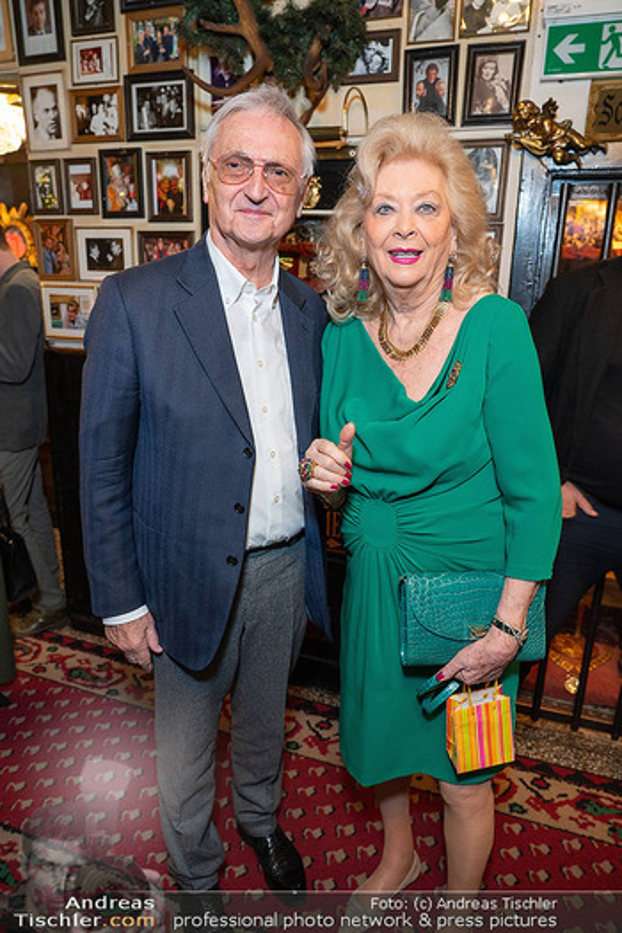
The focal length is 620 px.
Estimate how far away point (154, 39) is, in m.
1.94
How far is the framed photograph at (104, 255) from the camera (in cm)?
221.4
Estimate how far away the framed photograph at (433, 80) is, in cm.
177.2
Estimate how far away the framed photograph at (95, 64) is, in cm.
205.4
